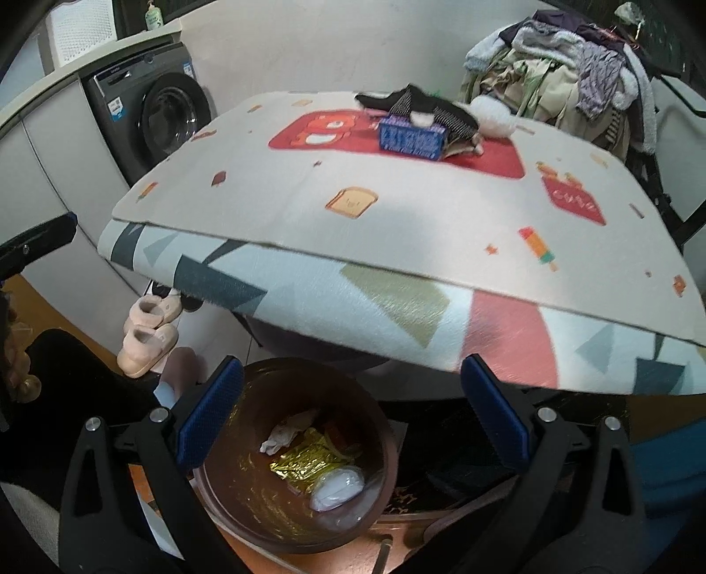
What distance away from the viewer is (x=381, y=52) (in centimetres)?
85.0

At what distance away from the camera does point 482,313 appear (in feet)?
0.595

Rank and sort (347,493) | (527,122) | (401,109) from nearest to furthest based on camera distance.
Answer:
(401,109), (347,493), (527,122)

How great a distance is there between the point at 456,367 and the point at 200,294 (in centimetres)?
22.5

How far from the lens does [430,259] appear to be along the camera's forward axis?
21.1cm

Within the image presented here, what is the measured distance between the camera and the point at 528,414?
0.213ft

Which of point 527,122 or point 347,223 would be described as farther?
point 527,122

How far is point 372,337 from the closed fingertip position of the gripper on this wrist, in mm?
60

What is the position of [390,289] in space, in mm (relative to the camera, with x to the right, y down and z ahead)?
(27, 5, 200)

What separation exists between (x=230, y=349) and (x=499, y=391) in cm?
75.8

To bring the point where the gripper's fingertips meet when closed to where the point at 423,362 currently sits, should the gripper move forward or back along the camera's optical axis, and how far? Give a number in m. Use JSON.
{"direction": "forward", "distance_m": 0.048}

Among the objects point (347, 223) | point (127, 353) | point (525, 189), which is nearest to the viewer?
point (347, 223)

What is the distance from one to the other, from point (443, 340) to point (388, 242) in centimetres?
9.4

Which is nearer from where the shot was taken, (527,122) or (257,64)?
(527,122)

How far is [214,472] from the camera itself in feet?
0.881

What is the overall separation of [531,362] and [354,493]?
360mm

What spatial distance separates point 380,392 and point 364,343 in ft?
1.633

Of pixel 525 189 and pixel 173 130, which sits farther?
pixel 173 130

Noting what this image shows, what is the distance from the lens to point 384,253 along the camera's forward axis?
8.59 inches

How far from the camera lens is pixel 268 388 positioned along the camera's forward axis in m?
0.371

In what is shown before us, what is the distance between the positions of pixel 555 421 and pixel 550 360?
0.129m

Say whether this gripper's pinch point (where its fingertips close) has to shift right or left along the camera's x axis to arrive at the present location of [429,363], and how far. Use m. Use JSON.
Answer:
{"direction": "right", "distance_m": 0.051}

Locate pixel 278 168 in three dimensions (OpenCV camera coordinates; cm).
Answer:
(-9.6, -14.7, 31.7)

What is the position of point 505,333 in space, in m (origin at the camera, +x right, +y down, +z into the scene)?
(0.109, 0.036, 0.172)

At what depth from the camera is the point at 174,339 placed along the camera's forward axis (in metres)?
0.726

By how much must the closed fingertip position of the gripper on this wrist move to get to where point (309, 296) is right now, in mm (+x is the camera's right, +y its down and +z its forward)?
(-35, -26, 76)

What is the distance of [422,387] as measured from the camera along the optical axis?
62.8cm
